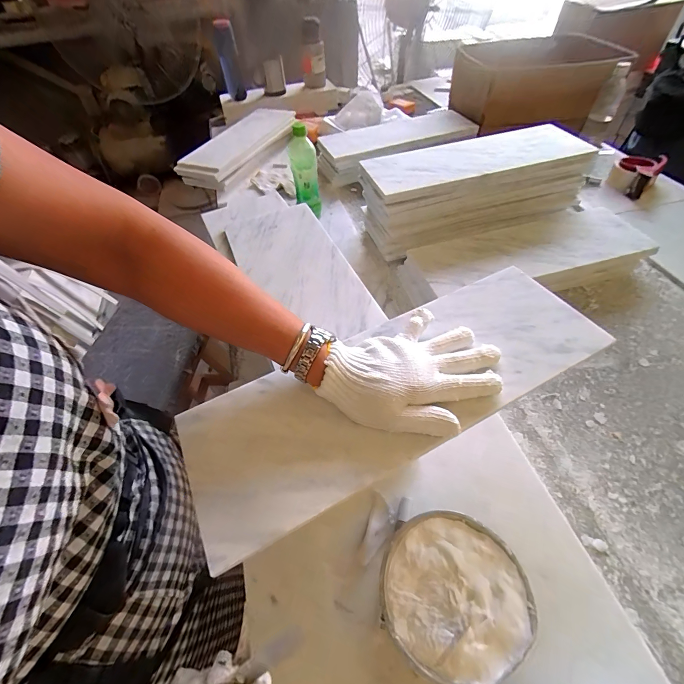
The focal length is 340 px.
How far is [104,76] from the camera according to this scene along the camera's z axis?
6.676ft

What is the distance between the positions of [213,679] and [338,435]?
202mm

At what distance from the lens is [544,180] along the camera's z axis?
27.59 inches

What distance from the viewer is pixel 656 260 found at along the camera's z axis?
2.237 feet

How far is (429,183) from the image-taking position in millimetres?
625

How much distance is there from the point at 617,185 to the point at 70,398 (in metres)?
1.17

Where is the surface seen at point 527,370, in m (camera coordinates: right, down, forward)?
(0.196, 0.030, 0.354)

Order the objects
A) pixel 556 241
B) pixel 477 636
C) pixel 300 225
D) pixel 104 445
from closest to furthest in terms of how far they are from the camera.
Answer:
pixel 104 445
pixel 477 636
pixel 300 225
pixel 556 241

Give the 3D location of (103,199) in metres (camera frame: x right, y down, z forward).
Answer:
(-0.181, -0.109, 0.256)

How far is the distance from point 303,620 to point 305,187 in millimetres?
803

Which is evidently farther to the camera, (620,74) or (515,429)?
(620,74)

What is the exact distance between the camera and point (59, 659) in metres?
0.28

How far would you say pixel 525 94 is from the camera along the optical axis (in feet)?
3.20

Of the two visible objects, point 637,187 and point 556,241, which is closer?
point 556,241

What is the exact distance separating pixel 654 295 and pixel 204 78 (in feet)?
8.53

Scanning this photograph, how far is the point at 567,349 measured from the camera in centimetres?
36.5

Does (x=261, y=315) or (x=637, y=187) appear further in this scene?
(x=637, y=187)

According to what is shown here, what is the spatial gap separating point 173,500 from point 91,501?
0.461 feet

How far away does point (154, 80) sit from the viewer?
6.595 feet

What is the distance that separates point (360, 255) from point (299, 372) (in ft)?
1.77

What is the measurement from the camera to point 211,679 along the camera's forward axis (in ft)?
0.84

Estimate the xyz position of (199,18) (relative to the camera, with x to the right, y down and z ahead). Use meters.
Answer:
(-0.783, -1.774, 1.846)

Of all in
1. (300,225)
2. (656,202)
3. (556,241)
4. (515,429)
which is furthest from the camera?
(656,202)
